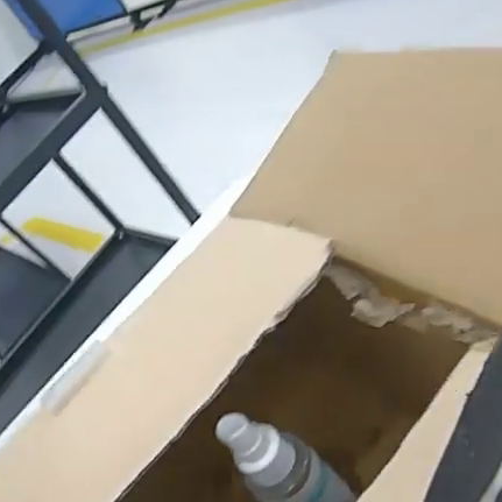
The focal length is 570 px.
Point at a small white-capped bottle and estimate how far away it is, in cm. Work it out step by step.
Pixel: (284, 479)
Edge pixels: (256, 497), (303, 441)
Size in pixels = sqrt((303 - 256)**2 + (497 - 441)**2) = 73 px
True size ~ 3.4 cm
Distance from the camera = focal length * true size / size in pixels = 570 * 3.4 / 73 = 26.5 cm
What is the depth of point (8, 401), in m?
1.010
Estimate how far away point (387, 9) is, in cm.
207.6
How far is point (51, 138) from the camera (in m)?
0.730
